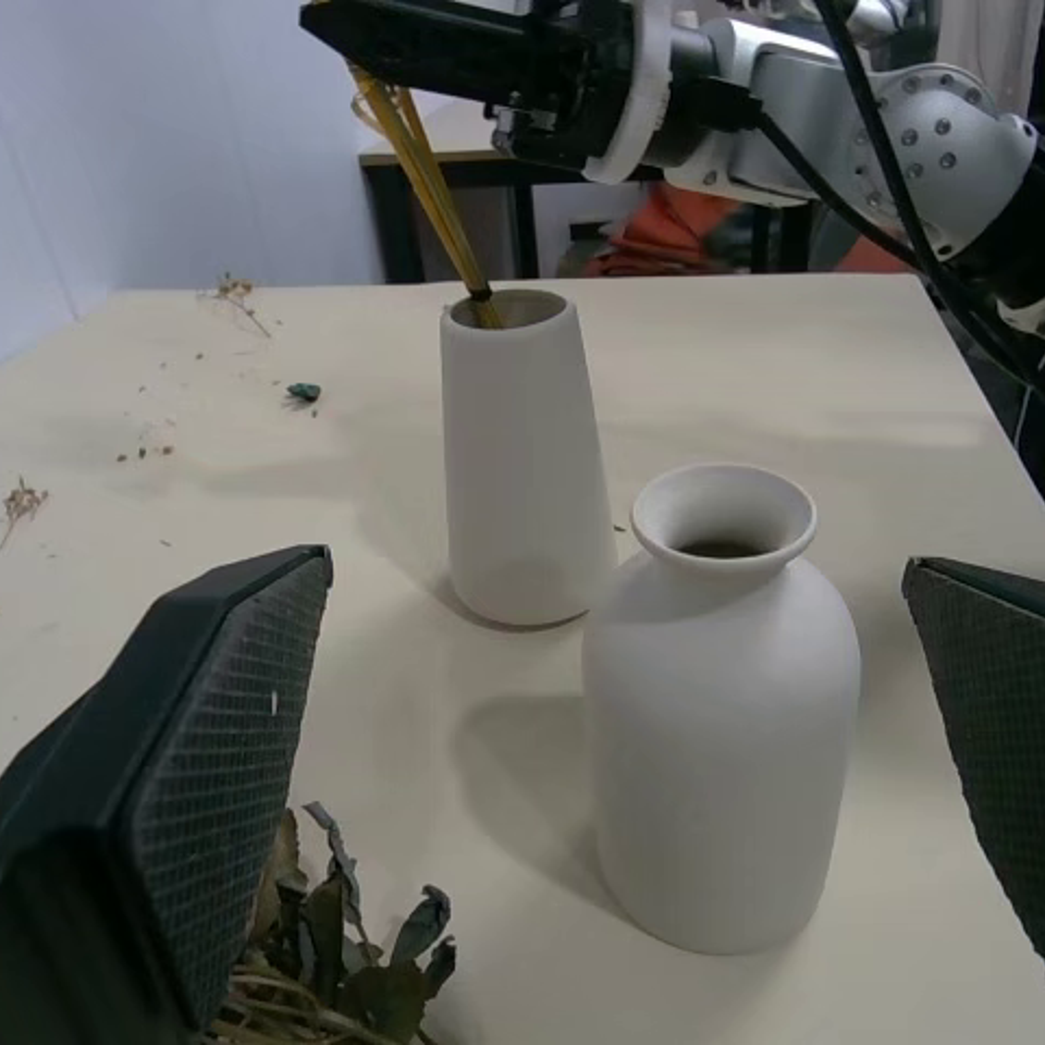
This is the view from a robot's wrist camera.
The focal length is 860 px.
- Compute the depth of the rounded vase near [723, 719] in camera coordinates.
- Depth: 8.3in.
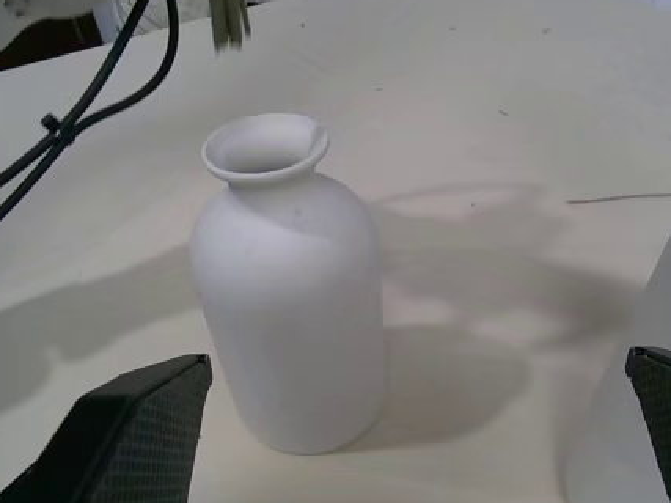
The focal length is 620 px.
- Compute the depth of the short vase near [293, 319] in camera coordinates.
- Depth: 9.2in.
